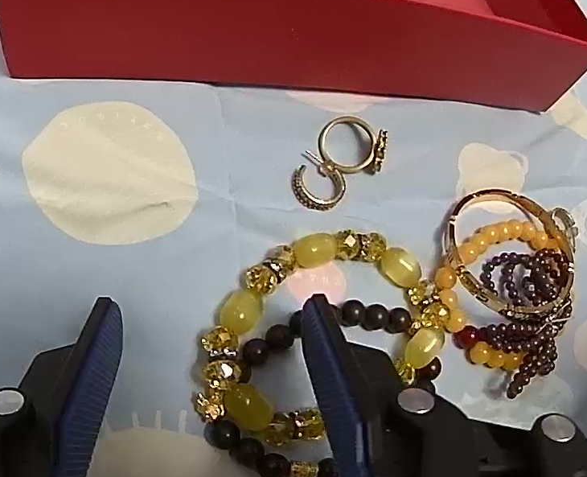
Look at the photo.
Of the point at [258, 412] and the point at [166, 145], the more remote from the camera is the point at [166, 145].
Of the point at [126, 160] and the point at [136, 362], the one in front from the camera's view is the point at [136, 362].
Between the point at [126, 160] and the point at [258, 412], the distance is 0.084 m.
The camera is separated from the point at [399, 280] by 0.157 m.
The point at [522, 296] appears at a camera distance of 0.167 m.
